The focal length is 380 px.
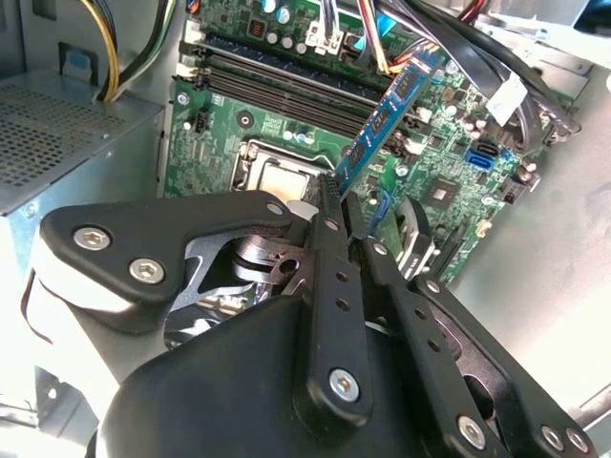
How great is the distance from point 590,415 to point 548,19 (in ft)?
0.495

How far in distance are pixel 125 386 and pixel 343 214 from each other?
108 mm

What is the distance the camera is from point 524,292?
0.234 meters

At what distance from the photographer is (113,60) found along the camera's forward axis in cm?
21.6

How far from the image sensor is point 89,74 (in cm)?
26.0

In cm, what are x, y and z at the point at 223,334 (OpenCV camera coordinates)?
(-1.6, 2.1, 7.3)

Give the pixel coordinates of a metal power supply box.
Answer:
(58, 133)

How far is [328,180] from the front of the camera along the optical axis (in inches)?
6.64

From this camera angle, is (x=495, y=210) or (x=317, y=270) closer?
(x=317, y=270)

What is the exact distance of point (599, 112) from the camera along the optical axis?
8.48 inches

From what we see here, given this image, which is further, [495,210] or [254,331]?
[495,210]

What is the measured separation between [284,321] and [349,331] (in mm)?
15

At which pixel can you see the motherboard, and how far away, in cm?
(458, 142), 25.1 cm

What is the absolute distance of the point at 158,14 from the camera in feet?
0.742

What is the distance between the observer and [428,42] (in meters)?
0.181

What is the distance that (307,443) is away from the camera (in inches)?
2.39

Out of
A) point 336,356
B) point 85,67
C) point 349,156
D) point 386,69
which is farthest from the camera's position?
point 85,67

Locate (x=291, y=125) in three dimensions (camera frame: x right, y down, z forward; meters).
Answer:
(-0.009, -0.069, 0.258)

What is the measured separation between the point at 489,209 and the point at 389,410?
0.785 ft
